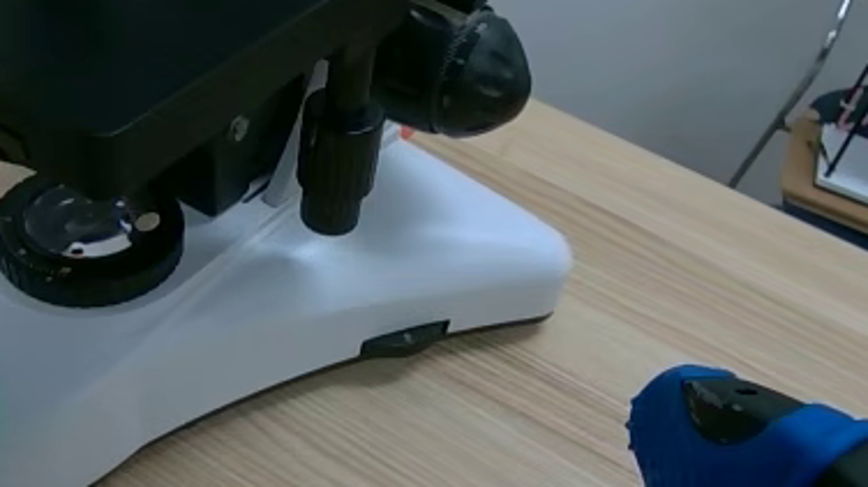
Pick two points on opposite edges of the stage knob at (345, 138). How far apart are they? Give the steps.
Actual size ≈ 2.7 cm
Opposite edges: (300, 133), (378, 143)
Apparent size = √((378 - 300)² + (143 - 133)²) = 79 px
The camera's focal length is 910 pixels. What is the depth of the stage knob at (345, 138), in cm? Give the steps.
Distance = focal length × actual size / apparent size = 910 × 2.7 / 79 = 31.1 cm
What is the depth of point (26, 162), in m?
0.197
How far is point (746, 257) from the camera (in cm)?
49.6
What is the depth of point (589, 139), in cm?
54.6
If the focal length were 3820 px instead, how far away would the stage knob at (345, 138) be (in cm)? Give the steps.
Distance = focal length × actual size / apparent size = 3820 × 2.7 / 79 = 130.6 cm
